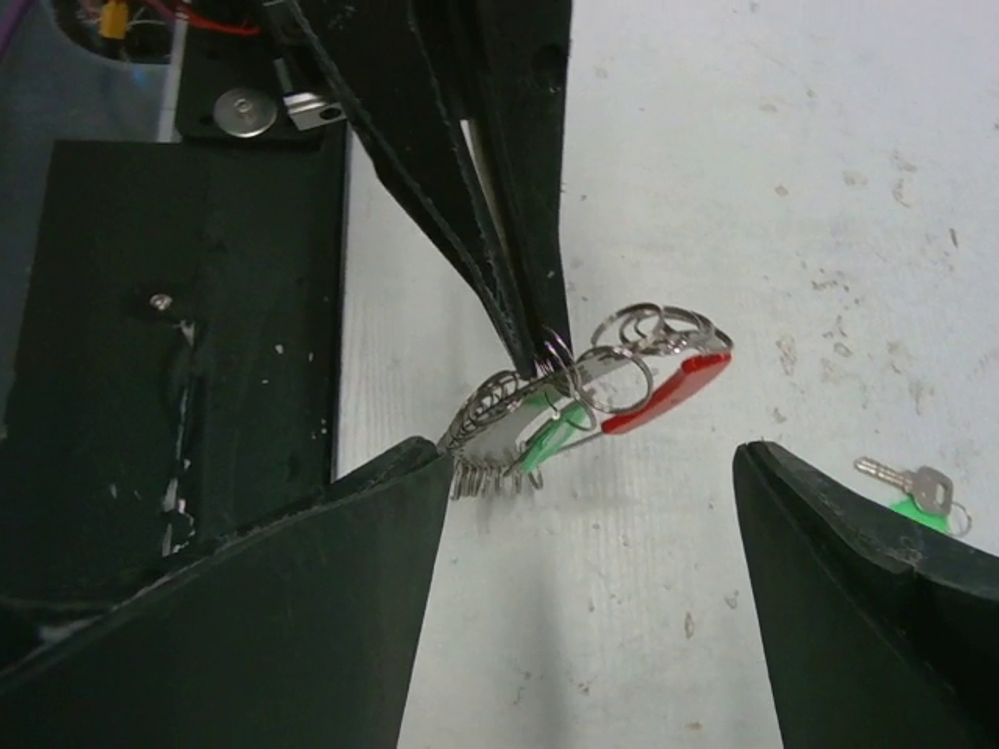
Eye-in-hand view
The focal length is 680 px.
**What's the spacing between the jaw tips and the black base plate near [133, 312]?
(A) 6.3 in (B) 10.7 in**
B

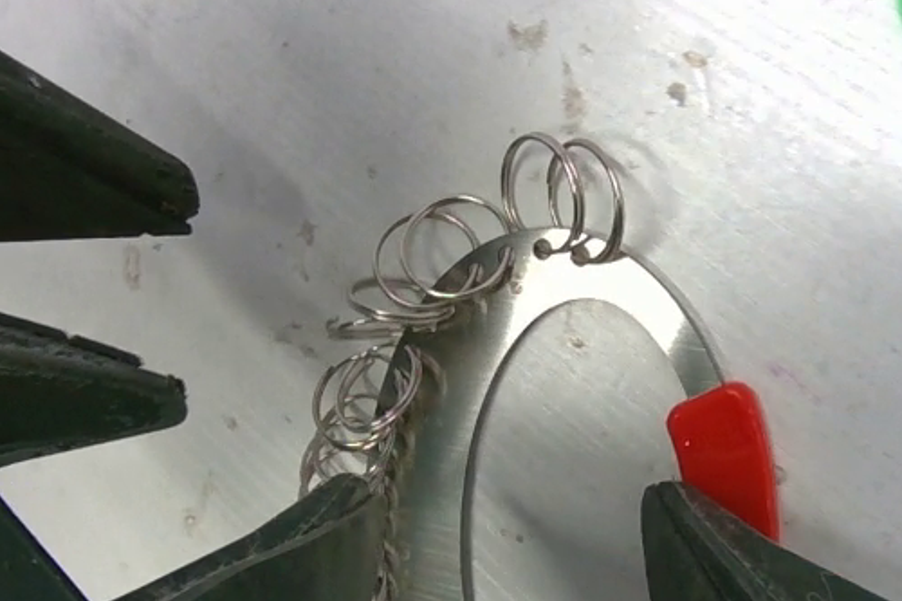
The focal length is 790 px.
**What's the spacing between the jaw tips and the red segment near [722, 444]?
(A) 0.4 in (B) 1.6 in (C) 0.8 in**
B

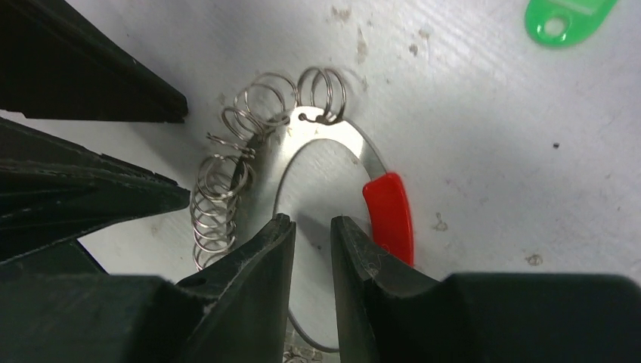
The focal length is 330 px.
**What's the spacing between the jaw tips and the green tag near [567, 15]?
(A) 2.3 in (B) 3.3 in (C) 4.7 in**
C

